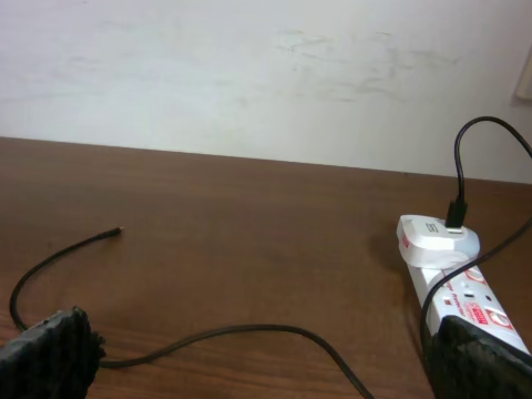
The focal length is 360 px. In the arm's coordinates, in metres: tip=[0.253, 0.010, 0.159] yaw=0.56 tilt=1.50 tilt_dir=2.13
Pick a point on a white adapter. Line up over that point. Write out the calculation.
White adapter: at (436, 239)
Spot straight below the gripper: below the image
Offset right in the image ≈ 0.166 m
Offset up in the image ≈ 0.217 m
Image right, in the arm's axes = (cos(yaw), sin(yaw)) = (cos(0.56), sin(0.56)) = (0.847, 0.531)
Image up, in the arm's axes = (-sin(yaw), cos(yaw)) = (-0.531, 0.847)
Move = offset right * image right + offset up * image up = 0.166 * (0.847, 0.531) + 0.217 * (-0.531, 0.847) = (0.025, 0.272) m
Target = tip + move = (0.253, 0.010) + (0.025, 0.272) = (0.278, 0.282) m
Length of the move = sqrt(0.025^2 + 0.272^2) = 0.273 m
Lined up before the move (within 0.02 m)? 0.273 >= 0.02, so no
